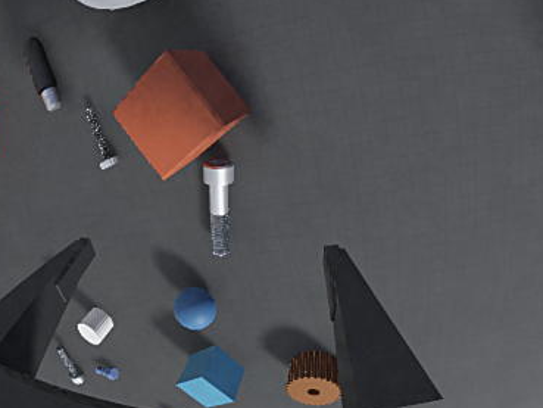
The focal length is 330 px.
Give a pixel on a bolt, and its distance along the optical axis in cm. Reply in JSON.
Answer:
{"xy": [218, 201], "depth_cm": 16.2}

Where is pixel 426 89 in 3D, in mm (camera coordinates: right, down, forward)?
(70, -51, 130)

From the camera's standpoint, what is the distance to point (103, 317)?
244 mm

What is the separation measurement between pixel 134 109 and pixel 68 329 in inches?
11.11

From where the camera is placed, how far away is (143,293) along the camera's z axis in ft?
0.733

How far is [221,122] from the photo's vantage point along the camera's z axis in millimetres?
118

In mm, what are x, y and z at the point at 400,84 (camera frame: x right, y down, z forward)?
(58, -53, 132)

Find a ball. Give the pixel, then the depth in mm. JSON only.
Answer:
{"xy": [194, 308], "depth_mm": 185}

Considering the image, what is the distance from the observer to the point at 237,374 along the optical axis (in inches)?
8.91

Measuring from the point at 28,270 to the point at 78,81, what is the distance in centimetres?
20.9

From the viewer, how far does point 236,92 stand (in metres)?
0.150

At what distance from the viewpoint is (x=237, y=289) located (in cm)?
20.0

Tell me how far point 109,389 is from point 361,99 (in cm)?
40.8

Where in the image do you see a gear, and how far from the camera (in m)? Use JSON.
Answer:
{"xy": [314, 376], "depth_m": 0.191}

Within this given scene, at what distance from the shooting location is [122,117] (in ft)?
0.411

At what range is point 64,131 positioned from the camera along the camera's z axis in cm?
18.2

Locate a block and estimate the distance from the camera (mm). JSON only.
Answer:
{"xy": [178, 109], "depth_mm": 119}

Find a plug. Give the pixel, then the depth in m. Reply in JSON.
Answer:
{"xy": [41, 72], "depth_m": 0.154}
